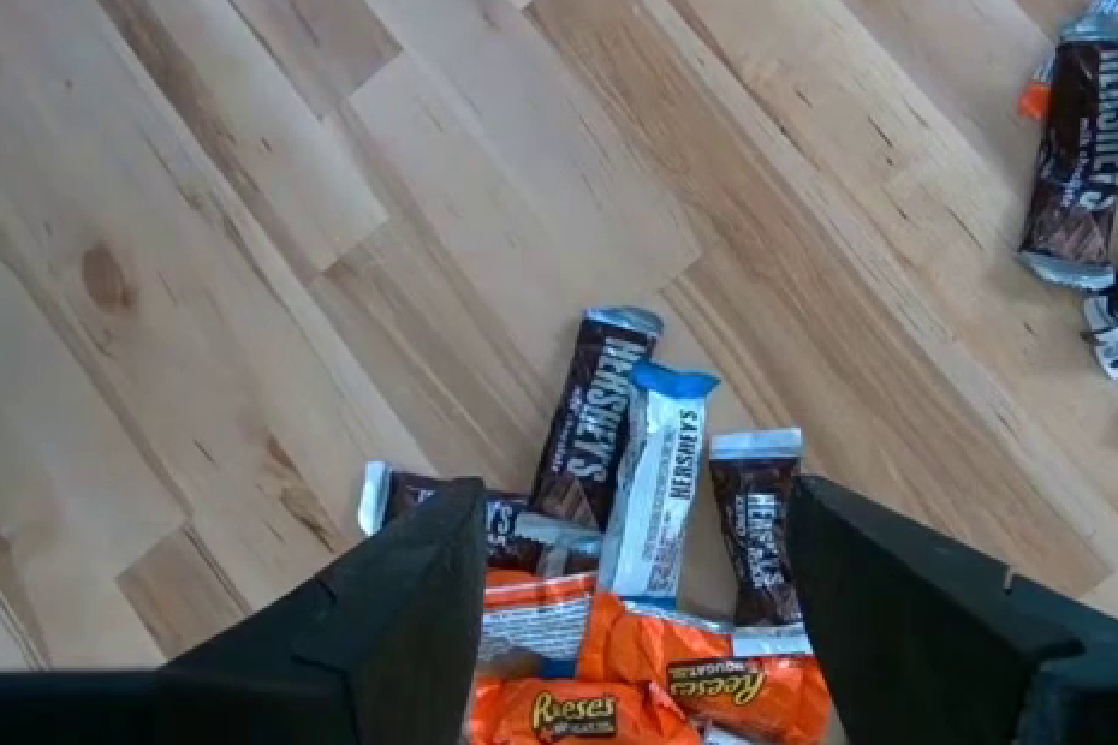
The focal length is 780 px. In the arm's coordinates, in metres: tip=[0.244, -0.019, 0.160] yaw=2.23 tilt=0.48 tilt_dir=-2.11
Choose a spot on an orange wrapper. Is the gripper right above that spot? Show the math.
Orange wrapper: pixel (647, 647)
Where the gripper would land: (693, 473)
Offset right in the image ≈ -0.015 m
Offset up in the image ≈ -0.057 m
Image right, in the arm's axes = (cos(yaw), sin(yaw)) = (cos(2.23), sin(2.23)) = (-0.612, 0.790)
Image up, in the arm's axes = (-sin(yaw), cos(yaw)) = (-0.790, -0.612)
Move = offset right × image right + offset up × image up = -0.015 × (-0.612, 0.790) + (-0.057) × (-0.790, -0.612) = (0.054, 0.023) m
Goal = tip + move = (0.244, -0.019) + (0.054, 0.023) = (0.298, 0.004) m
Distance to move = √(0.054² + 0.023²) = 0.059 m
Lined up (within 0.02 m)? 0.059 ≥ 0.02, so no
